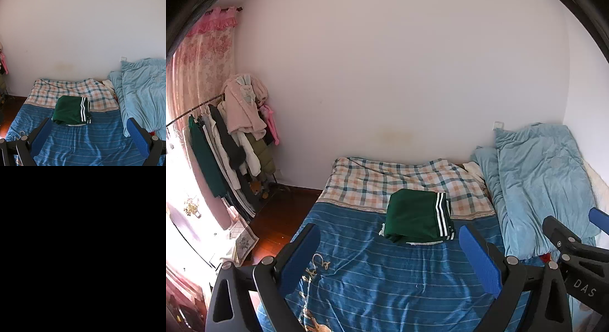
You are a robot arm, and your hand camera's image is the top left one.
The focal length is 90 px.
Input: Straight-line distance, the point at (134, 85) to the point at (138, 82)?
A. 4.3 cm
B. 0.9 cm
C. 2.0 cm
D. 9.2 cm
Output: D.
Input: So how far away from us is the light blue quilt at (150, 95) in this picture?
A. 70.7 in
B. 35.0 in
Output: B.
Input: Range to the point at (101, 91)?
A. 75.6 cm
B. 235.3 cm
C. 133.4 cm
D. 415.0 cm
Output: C.
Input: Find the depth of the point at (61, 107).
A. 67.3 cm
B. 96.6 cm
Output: B.
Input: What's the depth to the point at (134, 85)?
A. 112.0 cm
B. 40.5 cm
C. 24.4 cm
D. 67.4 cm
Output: A.
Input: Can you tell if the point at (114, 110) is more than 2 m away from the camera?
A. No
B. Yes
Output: A.
